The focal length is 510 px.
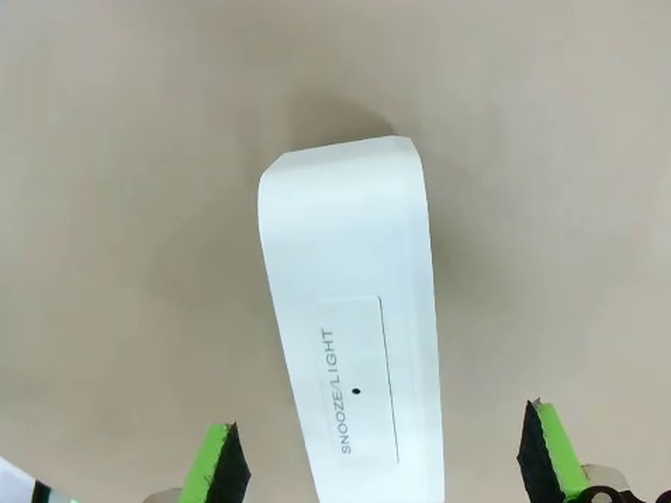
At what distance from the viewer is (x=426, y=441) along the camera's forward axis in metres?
0.160

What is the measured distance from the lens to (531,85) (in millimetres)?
191

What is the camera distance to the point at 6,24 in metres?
0.183

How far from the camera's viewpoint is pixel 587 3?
0.178 meters

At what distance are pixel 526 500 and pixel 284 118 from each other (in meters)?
0.251

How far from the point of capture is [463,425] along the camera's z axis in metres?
0.246

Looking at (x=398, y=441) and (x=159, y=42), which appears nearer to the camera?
(x=398, y=441)

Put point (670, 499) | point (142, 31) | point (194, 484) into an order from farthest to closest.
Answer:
point (142, 31)
point (194, 484)
point (670, 499)

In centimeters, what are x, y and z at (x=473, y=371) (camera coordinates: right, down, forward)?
(6.6, 5.8, 23.5)

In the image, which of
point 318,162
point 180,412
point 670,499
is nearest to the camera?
point 670,499

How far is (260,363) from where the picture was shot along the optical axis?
236 mm

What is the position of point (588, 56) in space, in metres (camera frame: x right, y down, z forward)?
(0.105, -0.082, 0.185)

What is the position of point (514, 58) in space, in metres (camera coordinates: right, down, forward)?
(0.072, -0.078, 0.188)

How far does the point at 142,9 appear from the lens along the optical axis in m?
0.185

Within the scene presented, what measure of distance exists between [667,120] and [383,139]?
0.444 feet

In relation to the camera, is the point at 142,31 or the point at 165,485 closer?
the point at 142,31

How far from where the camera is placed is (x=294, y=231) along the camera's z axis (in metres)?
0.139

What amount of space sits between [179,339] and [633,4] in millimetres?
257

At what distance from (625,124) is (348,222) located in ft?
0.471

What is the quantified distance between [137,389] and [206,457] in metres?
0.149

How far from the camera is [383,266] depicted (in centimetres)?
14.0

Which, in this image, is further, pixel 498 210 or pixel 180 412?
pixel 180 412

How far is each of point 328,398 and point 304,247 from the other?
50 mm
